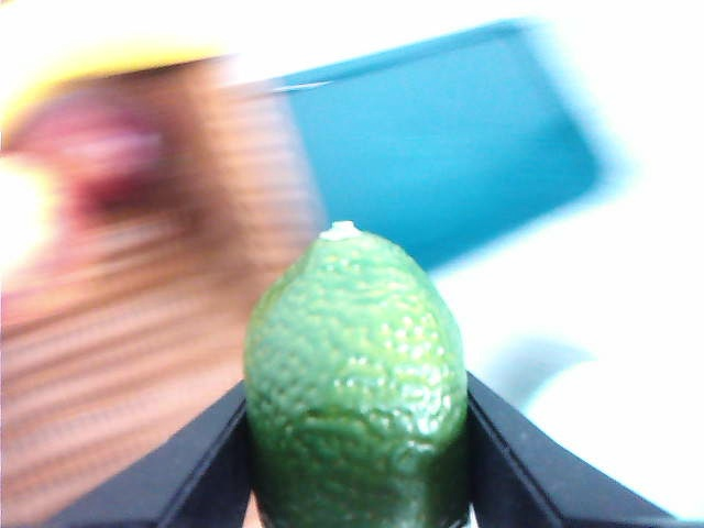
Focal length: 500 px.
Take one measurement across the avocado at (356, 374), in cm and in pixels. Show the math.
Physical size: about 4.3 cm
Endpoints: (245, 374), (465, 374)
Size in pixels = 465 - 245 = 220 px
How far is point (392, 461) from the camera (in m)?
0.084
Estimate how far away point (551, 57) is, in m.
0.418
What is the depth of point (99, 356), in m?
0.263
